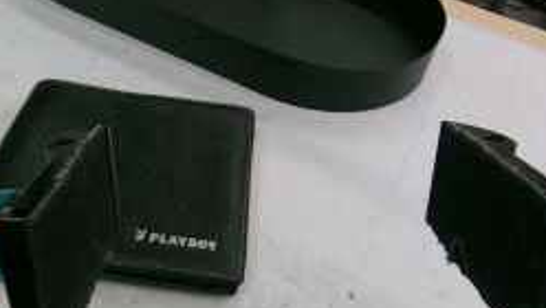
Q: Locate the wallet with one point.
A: (181,174)
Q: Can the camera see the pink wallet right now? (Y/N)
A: N
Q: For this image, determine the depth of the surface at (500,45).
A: 35.8 centimeters
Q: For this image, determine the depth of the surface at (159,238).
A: 18.4 centimeters
